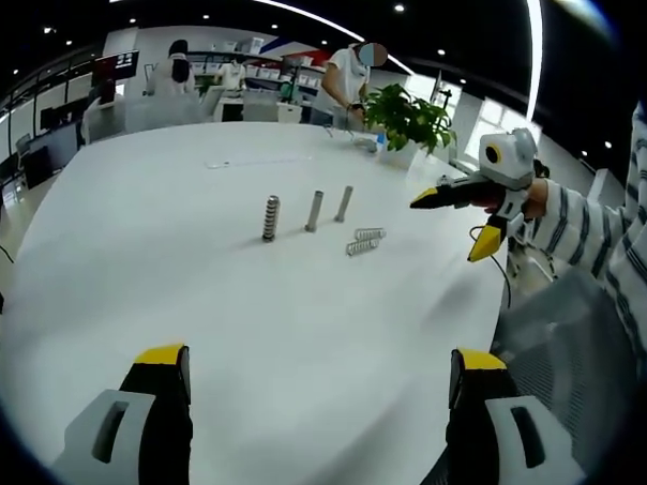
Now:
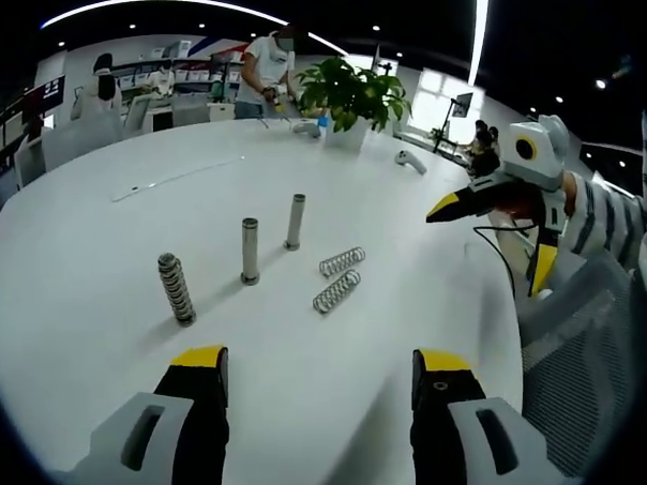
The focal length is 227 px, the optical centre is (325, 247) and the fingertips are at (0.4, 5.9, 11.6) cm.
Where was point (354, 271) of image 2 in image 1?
[375, 240]
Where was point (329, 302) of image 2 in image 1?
[355, 251]
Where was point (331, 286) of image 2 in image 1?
[359, 243]
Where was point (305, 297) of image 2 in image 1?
[341, 246]
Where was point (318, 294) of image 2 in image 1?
[350, 244]
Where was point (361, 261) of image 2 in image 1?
[382, 237]
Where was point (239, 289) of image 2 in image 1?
[302, 233]
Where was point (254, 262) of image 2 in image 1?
[315, 219]
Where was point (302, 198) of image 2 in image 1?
[351, 189]
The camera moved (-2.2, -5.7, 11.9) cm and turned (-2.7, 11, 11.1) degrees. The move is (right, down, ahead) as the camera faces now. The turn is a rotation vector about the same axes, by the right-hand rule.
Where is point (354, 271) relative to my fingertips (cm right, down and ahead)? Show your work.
Match in image 1: (375, 240)
Lens distortion: small
Without the rotation = (375, 240) rotated by (2.7, -11, -11.1) degrees = (328, 224)
Disparity in y = 224 - 271 = -47 px
Pixels from centre = 224 - 247 = -23 px
Depth = (focal length × move down - pixels from centre × move ahead) / disparity = (227 × (-5.7) - (-23) × 11.9) / (-47) = (-1293.9 - (-273.7)) / (-47) = -1020.2 / (-47) = 21.7 cm
Right of the camera = (x - centre x) × depth / focal length = (354 - 325) × 21.7 / 227 = 2.8 cm
Down from the camera = (y - centre y) × depth / focal length = (271 - 247) × 21.7 / 227 = 2.3 cm
Offset = (right, down, depth) - fingertips = (2.8, 2.3, 21.7) - (0.4, 5.9, 11.6) = (2.4, -3.6, 10.1) cm
Would the fingertips close on that exact spot? no
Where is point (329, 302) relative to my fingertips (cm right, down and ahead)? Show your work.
Match in image 1: (355, 251)
Lens distortion: small
Without the rotation = (355, 251) rotated by (2.7, -11, -11.1) degrees = (311, 239)
Disparity in y = 239 - 302 = -63 px
Pixels from centre = 239 - 247 = -8 px
Depth = (focal length × move down - pixels from centre × move ahead) / disparity = (227 × (-5.7) - (-8) × 11.9) / (-63) = (-1293.9 - (-95.2)) / (-63) = -1198.7 / (-63) = 19.0 cm
Right of the camera = (x - centre x) × depth / focal length = (329 - 325) × 19.0 / 227 = 0.3 cm
Down from the camera = (y - centre y) × depth / focal length = (302 - 247) × 19.0 / 227 = 4.6 cm
Offset = (right, down, depth) - fingertips = (0.3, 4.6, 19.0) - (0.4, 5.9, 11.6) = (-0.1, -1.3, 7.4) cm
Would the fingertips close on that exact spot? no
